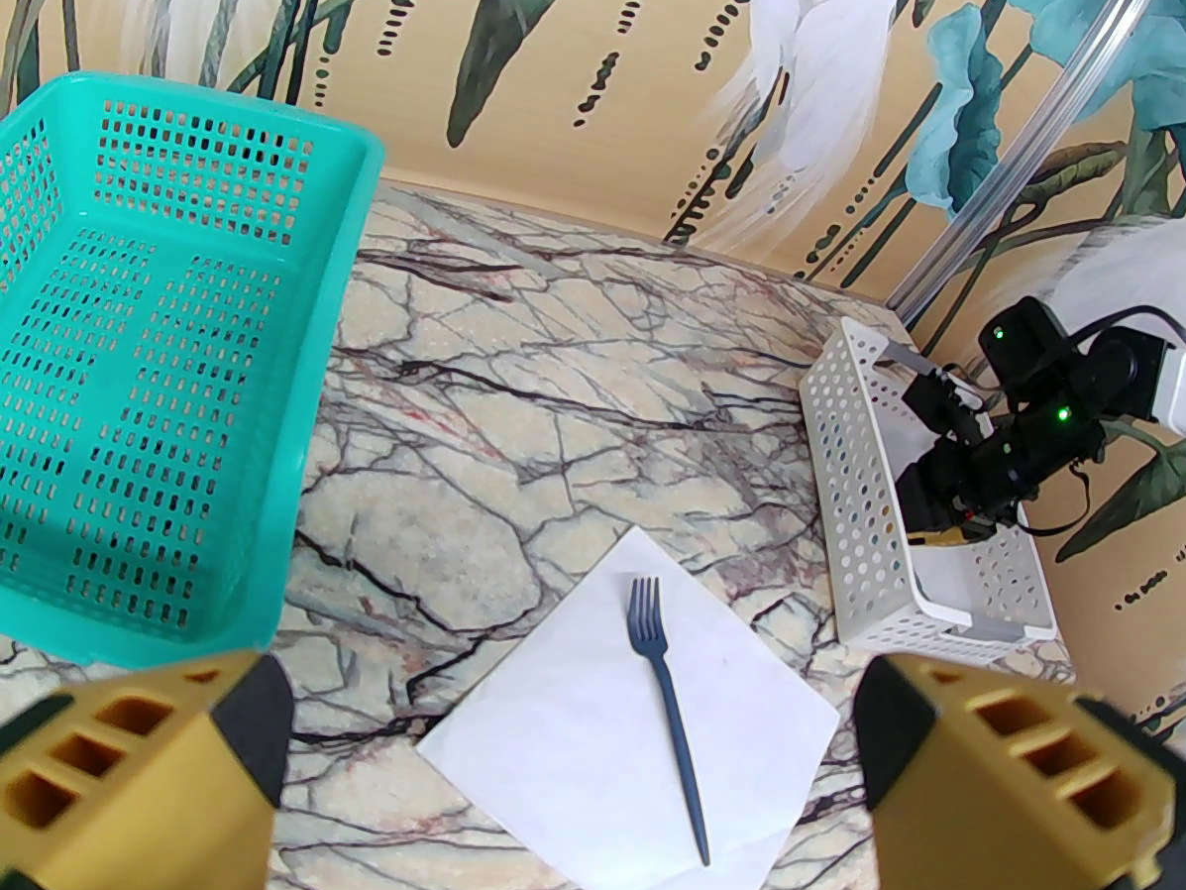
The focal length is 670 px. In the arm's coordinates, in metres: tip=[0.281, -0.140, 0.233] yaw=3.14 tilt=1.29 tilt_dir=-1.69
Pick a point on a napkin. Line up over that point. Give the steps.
Napkin: pixel (561, 747)
Going straight down, the gripper lands at: (358, 810)
Gap right in the image ≈ 0.098 m
Gap up in the image ≈ 0.044 m
Image right, in the arm's axes = (cos(yaw), sin(yaw)) = (cos(3.14), sin(3.14)) = (-1.000, 0.002)
Image up, in the arm's axes = (-sin(yaw), cos(yaw)) = (-0.002, -1.000)
Move = gap right * image right + gap up * image up = 0.098 * (-1.000, 0.002) + 0.044 * (-0.002, -1.000) = (-0.098, -0.044) m
Target = tip + move = (0.281, -0.140) + (-0.098, -0.044) = (0.183, -0.184) m
Length of the move = sqrt((-0.098)^2 + (-0.044)^2) = 0.107 m
Lined up to begin with (within 0.02 m)? 0.107 >= 0.02, so no
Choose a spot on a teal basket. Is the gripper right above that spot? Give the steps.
Teal basket: pixel (182, 229)
Going straight down, the gripper lands at: (358, 810)
Gap right in the image ≈ -0.192 m
Gap up in the image ≈ 0.325 m
Image right, in the arm's axes = (cos(yaw), sin(yaw)) = (cos(3.14), sin(3.14)) = (-1.000, 0.002)
Image up, in the arm's axes = (-sin(yaw), cos(yaw)) = (-0.002, -1.000)
Move = gap right * image right + gap up * image up = -0.192 * (-1.000, 0.002) + 0.325 * (-0.002, -1.000) = (0.191, -0.325) m
Target = tip + move = (0.281, -0.140) + (0.191, -0.325) = (0.472, -0.465) m
Length of the move = sqrt(0.191^2 + (-0.325)^2) = 0.377 m
Lined up (within 0.02 m)? 0.377 >= 0.02, so no
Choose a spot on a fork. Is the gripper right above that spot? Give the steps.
Fork: pixel (645, 623)
Going straight down, the gripper lands at: (358, 810)
Gap right in the image ≈ 0.151 m
Gap up in the image ≈ 0.122 m
Image right, in the arm's axes = (cos(yaw), sin(yaw)) = (cos(3.14), sin(3.14)) = (-1.000, 0.002)
Image up, in the arm's axes = (-sin(yaw), cos(yaw)) = (-0.002, -1.000)
Move = gap right * image right + gap up * image up = 0.151 * (-1.000, 0.002) + 0.122 * (-0.002, -1.000) = (-0.151, -0.122) m
Target = tip + move = (0.281, -0.140) + (-0.151, -0.122) = (0.130, -0.262) m
Length of the move = sqrt((-0.151)^2 + (-0.122)^2) = 0.194 m
Lined up (within 0.02 m)? 0.194 >= 0.02, so no
